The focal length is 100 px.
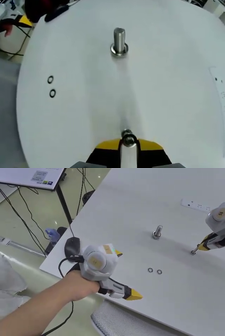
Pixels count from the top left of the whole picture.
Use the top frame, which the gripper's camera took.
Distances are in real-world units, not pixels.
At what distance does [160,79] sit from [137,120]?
9.4cm

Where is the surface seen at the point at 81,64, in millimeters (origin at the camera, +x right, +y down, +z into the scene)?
(-66, -44, 214)

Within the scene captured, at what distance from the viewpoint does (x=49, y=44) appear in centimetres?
24.9

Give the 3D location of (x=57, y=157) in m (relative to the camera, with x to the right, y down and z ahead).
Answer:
(-0.123, 0.148, 0.152)

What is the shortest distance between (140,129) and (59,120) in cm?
15.7

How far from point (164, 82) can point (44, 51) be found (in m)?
0.325

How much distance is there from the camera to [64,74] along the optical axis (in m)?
0.210

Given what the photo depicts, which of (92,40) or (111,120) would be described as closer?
(111,120)

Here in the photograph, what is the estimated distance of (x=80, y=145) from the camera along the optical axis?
161 millimetres

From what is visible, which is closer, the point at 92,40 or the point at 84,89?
the point at 84,89

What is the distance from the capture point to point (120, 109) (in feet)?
0.582

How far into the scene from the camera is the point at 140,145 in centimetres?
8.2

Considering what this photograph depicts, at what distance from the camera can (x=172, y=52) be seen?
21.2cm

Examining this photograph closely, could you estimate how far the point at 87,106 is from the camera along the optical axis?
183mm

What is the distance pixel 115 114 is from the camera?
0.575 ft

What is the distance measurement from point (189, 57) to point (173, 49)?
5.0cm

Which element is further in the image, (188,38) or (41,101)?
(188,38)
